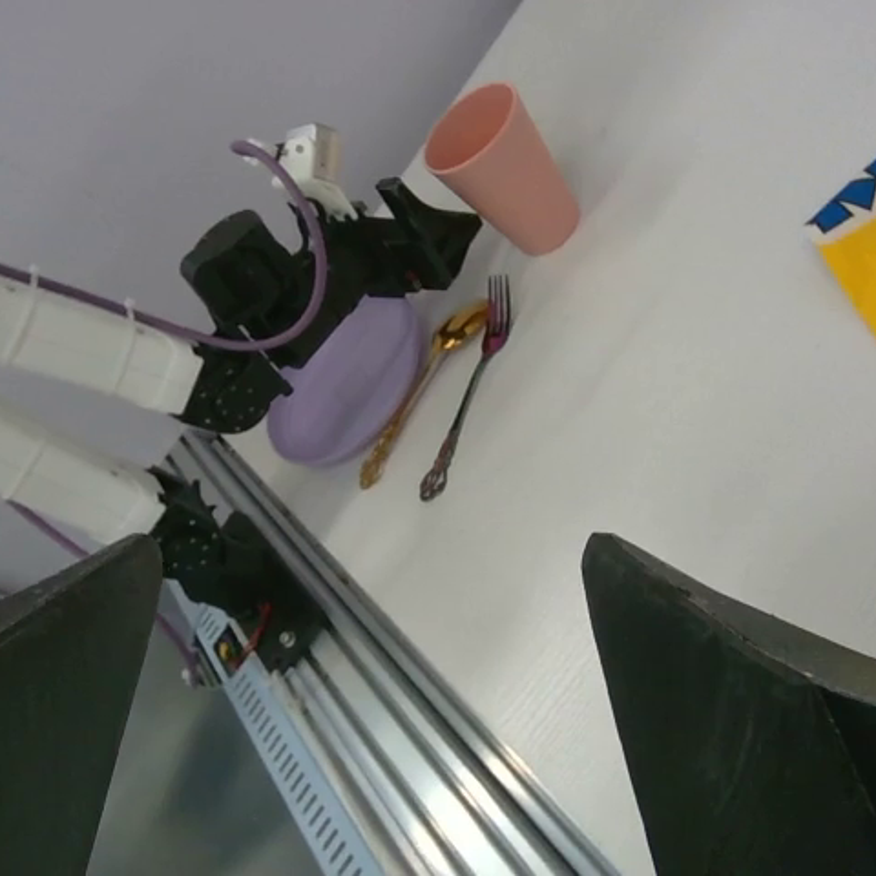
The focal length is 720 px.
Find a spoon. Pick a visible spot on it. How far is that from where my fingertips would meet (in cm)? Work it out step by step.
Where the fingertips would meet: pixel (370, 541), depth ≈ 14.9 cm
Spoon: pixel (468, 320), depth ≈ 63.5 cm
Forward = object depth - fingertip depth = 63.5 - 14.9 = 48.6 cm
Right of the fingertips ≈ 7.4 cm
Down from the fingertips ≈ -13.0 cm
Total distance = sqrt(forward^2 + right^2 + down^2) = sqrt(48.6^2 + 7.4^2 + (-13.0)^2) = 50.8 cm
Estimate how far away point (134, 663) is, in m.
0.13
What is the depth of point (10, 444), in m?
0.47
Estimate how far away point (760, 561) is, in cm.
39.7
